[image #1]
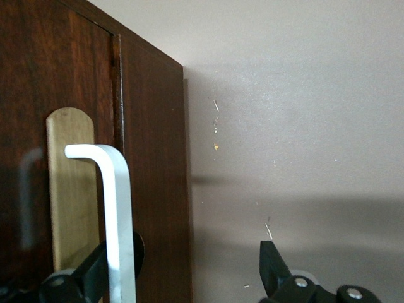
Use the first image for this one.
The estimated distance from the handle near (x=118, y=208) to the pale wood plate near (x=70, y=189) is 3.2 cm.
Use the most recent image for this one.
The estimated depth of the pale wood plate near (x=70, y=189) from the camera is 13.2 cm.
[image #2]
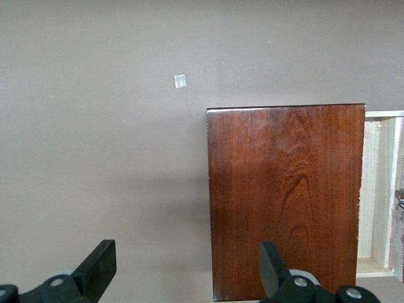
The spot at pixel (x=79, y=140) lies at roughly 60.0 cm from the camera.
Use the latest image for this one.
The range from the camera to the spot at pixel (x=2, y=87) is 58.1 cm.
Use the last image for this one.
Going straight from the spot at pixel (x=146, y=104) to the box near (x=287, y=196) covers 38.4 cm.
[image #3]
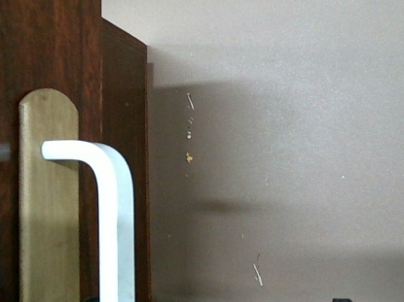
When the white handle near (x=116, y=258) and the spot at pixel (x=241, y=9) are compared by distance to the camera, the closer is the white handle near (x=116, y=258).
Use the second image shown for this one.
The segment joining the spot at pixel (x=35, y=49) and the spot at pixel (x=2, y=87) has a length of 12.2 cm.
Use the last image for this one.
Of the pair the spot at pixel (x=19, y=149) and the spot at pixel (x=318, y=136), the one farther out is the spot at pixel (x=318, y=136).
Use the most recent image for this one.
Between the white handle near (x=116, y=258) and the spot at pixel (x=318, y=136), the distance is 17.2 cm.
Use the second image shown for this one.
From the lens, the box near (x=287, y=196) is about 40.9 cm away.
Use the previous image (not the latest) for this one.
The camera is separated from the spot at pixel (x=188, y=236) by 63.8 cm.
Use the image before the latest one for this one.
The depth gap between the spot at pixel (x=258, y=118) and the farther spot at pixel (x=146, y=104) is 20.0 cm.
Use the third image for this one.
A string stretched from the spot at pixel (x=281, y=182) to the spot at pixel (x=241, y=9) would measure 13.4 cm.
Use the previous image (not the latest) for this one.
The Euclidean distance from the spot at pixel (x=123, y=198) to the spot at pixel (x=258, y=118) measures 41.0 cm.
